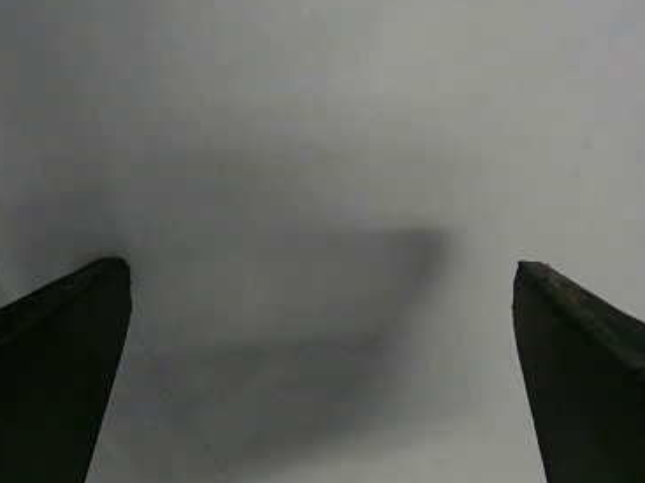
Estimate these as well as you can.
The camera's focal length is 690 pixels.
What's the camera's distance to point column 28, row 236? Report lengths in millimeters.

145 millimeters

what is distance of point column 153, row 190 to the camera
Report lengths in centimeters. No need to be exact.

15 centimeters

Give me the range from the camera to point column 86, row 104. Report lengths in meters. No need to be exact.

0.14 meters

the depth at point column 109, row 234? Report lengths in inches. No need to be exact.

6 inches

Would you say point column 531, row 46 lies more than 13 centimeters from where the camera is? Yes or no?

Yes

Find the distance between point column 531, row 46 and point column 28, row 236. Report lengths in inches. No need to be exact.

5 inches

